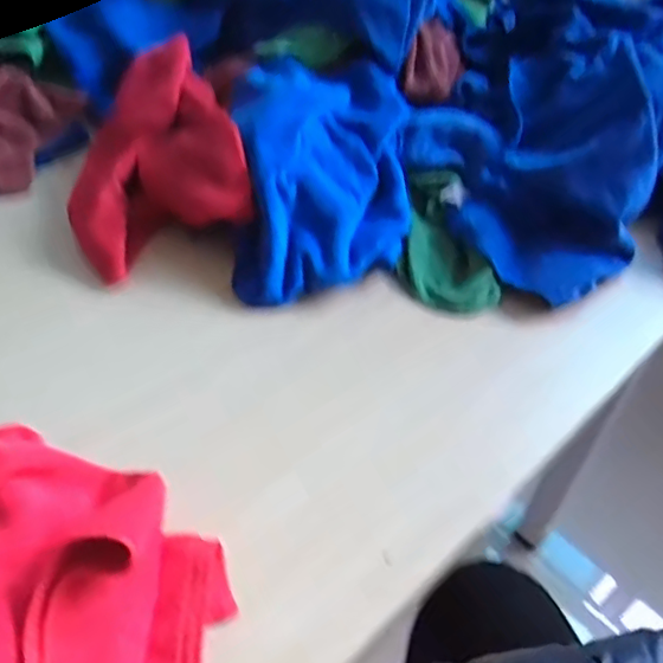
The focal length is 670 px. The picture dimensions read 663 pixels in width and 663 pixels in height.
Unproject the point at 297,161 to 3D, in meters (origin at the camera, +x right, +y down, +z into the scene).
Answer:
(-0.031, -0.158, 0.626)

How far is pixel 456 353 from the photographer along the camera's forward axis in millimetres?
627

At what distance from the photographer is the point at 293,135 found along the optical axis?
63.4 cm

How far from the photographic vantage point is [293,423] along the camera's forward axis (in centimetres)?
63.1

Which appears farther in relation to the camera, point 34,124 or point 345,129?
point 34,124

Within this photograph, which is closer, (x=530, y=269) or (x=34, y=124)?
(x=530, y=269)

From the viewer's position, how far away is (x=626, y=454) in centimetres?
143.0

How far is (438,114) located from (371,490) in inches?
15.97

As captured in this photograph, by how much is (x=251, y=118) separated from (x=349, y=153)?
10.0cm

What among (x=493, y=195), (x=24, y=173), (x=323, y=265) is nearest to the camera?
(x=323, y=265)

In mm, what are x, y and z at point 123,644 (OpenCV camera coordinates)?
(-113, 170, 366)

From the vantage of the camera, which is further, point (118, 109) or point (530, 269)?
point (118, 109)

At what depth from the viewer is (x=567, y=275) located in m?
0.608

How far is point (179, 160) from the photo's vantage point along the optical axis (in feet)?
2.080

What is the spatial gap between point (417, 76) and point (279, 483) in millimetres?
473

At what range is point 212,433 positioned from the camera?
614 millimetres

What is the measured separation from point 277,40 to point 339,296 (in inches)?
13.56

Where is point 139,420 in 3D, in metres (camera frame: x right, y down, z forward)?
(-0.171, 0.079, 0.596)

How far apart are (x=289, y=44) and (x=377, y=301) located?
33.1 cm

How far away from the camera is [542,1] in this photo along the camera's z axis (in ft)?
2.743

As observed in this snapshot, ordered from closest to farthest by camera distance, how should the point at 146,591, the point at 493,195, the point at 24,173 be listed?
the point at 146,591, the point at 493,195, the point at 24,173

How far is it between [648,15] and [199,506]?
723mm

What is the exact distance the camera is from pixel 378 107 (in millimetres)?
700
